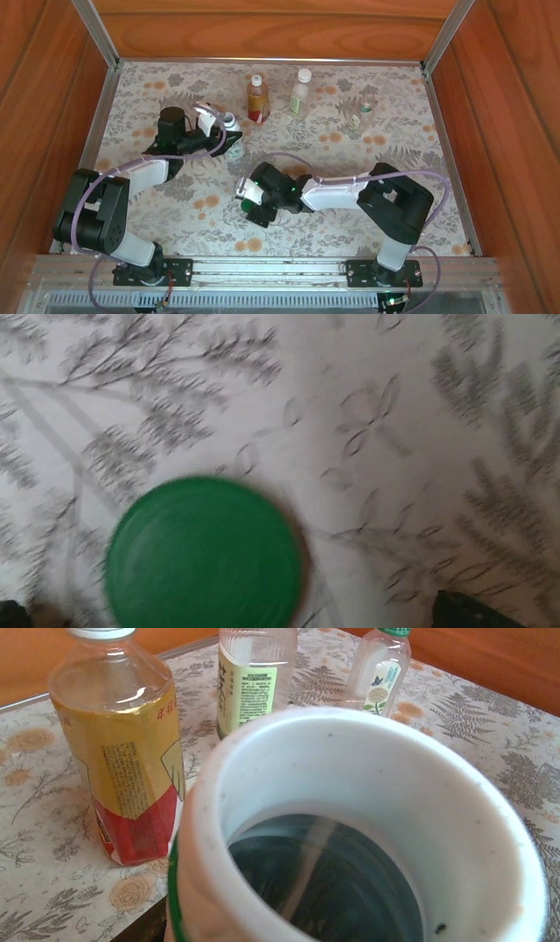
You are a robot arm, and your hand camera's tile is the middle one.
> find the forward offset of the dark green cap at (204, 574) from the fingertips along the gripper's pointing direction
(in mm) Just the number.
5
